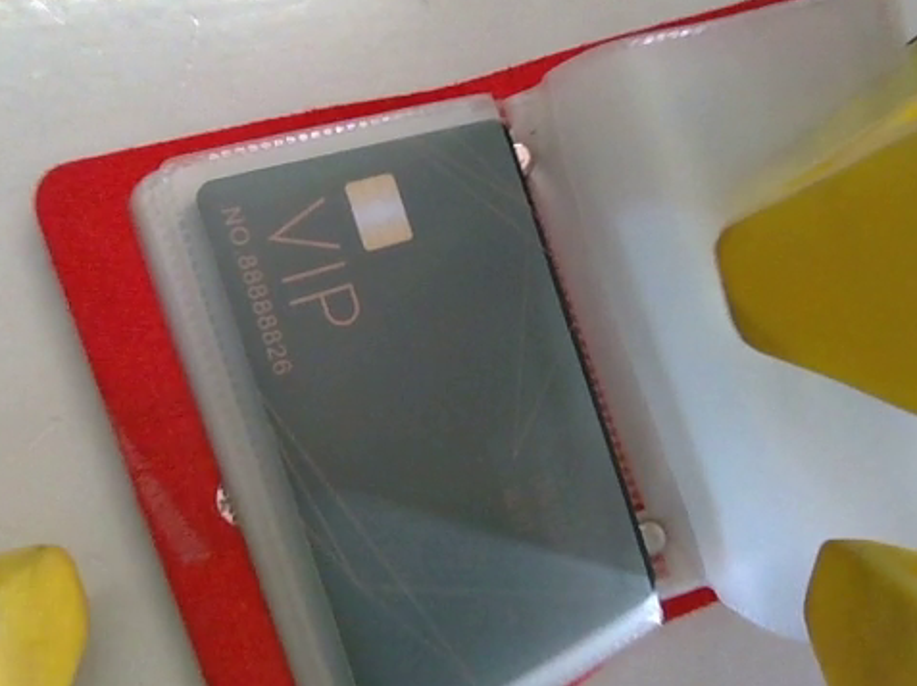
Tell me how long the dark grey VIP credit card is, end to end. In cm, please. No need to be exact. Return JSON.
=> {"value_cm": 8}
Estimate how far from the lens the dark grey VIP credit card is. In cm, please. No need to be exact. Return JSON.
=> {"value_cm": 11}
